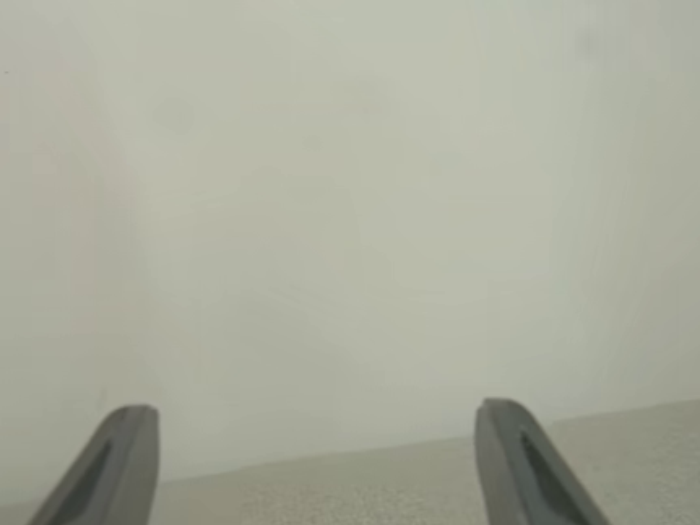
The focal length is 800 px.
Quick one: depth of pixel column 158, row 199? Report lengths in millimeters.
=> Roughly 555 mm from the viewpoint.
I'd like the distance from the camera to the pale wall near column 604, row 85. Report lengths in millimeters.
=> That's 565 mm.
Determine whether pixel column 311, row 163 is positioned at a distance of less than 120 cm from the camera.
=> yes
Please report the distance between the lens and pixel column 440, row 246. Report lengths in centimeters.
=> It's 58 cm away.
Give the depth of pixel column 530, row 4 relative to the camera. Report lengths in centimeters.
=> Somewhere near 55 cm.
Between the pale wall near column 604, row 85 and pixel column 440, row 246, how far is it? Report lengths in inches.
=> About 6 in, straight-line.
